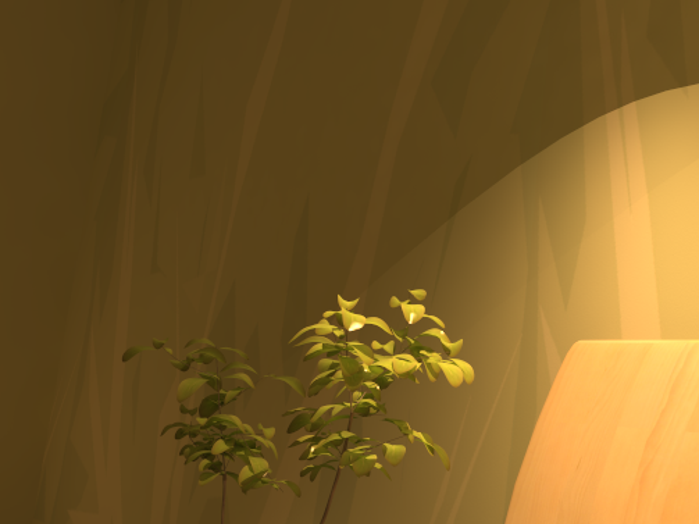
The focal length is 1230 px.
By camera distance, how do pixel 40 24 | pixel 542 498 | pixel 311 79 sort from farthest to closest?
pixel 40 24
pixel 311 79
pixel 542 498

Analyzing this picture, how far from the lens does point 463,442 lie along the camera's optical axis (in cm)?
258

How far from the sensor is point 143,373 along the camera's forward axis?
4021 mm

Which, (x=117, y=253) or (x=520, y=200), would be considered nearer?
(x=520, y=200)

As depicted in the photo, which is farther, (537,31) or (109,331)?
(109,331)

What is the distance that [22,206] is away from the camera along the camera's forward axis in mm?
4622

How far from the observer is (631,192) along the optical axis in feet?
7.44

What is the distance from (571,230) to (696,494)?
0.71 metres

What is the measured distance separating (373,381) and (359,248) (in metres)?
0.96

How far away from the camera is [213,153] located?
3877mm

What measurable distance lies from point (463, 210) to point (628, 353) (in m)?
0.70

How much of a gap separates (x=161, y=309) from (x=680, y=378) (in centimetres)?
231

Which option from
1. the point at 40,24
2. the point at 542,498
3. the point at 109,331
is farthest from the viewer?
the point at 40,24

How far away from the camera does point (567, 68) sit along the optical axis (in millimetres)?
2484

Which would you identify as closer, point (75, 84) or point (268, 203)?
point (268, 203)

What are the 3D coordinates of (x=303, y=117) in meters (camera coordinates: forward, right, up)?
(3.42, -0.13, 0.40)

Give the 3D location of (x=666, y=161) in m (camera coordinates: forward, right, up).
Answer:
(2.20, 0.58, 0.18)

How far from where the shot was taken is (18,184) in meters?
4.62

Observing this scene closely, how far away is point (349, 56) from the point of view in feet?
10.7

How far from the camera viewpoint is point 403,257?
2.88 meters

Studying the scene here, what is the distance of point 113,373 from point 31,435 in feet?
1.88

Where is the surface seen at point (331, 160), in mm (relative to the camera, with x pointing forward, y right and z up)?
(3247, -47, 267)

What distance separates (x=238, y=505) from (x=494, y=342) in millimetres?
1098
